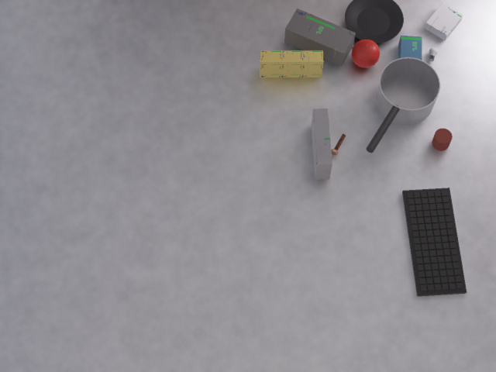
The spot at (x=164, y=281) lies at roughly 2.6 metres from the camera.
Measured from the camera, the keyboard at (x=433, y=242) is 2.6 metres away.
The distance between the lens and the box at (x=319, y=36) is 2.8 metres.
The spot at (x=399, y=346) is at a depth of 2.5 metres.
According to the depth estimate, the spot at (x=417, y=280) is 2.6 metres from the camera.
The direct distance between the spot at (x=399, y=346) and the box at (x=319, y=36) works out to 0.9 metres.
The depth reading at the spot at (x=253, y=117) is 2.8 metres.
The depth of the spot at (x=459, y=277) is 2.6 metres.
